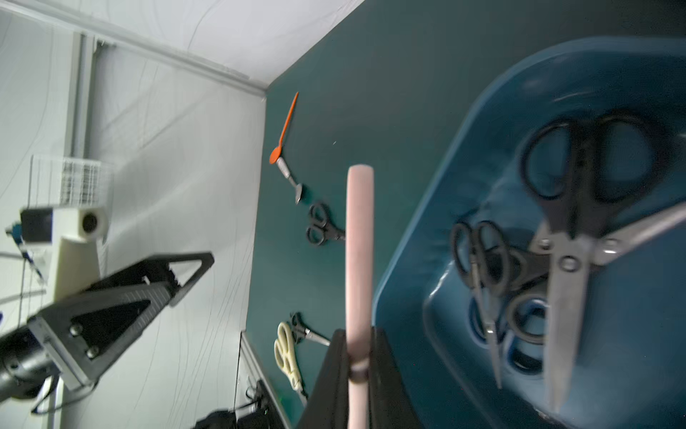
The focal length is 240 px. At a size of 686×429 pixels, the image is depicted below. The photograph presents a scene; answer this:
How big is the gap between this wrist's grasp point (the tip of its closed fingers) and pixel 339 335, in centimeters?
0.9

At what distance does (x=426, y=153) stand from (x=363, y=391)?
0.24 m

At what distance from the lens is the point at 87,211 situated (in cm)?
20.2

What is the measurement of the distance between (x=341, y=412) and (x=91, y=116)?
786 mm

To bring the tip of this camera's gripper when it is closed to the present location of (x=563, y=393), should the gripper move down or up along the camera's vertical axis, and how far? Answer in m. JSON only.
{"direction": "down", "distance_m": 0.050}

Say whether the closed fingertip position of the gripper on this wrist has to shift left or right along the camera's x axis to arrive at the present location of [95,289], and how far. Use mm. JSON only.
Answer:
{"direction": "left", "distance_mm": 209}

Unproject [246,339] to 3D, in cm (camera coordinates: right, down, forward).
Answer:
(-28.5, 34.1, 68.0)

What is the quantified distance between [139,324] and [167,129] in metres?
0.58

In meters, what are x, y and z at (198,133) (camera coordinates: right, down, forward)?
(-0.408, -0.196, 0.658)

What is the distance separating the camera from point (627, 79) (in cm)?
12.1

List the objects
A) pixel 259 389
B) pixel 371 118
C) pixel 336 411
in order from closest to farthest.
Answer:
pixel 336 411 < pixel 371 118 < pixel 259 389

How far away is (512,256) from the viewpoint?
0.17 m

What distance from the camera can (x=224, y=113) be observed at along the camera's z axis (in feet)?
2.27

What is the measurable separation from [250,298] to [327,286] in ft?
1.31

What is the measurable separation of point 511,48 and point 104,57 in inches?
31.17

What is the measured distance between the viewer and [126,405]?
1.977ft

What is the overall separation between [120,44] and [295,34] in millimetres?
393

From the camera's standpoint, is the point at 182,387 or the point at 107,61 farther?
the point at 182,387

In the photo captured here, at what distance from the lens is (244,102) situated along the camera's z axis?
2.358ft

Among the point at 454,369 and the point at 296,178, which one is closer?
the point at 454,369

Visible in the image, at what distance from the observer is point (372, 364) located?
73 mm

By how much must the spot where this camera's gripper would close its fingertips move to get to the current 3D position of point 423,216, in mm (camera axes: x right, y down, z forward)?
(59, -46, 93)

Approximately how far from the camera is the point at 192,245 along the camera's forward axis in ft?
2.19

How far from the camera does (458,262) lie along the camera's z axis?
20.9 cm

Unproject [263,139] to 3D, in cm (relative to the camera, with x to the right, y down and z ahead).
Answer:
(-26.3, -20.8, 75.7)

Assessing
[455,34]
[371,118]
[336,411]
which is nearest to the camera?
[336,411]

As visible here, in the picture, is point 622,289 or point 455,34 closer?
point 622,289
